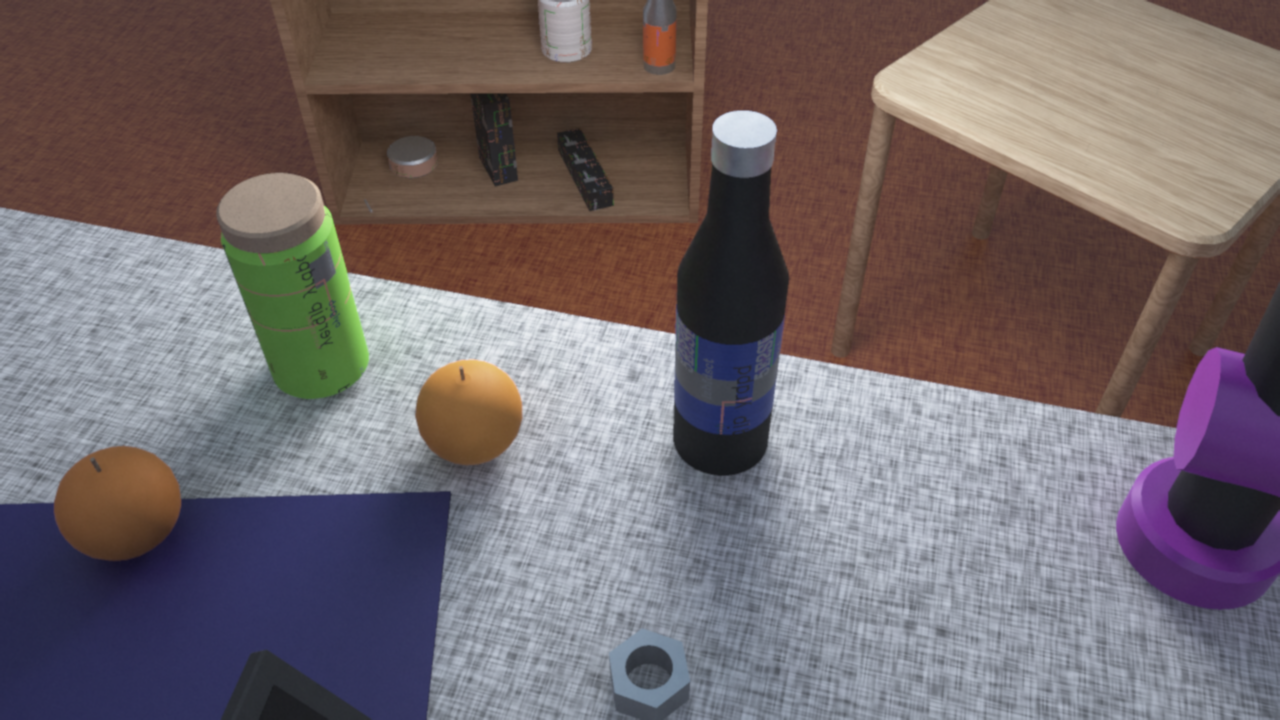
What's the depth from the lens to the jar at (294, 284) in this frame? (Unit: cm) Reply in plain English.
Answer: Roughly 62.2 cm from the viewpoint.
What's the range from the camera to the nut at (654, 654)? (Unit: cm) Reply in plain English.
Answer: Approximately 56.1 cm.
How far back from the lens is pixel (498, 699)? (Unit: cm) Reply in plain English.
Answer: Around 55.7 cm.
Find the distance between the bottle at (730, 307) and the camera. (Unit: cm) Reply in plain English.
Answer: Estimated at 55.2 cm.
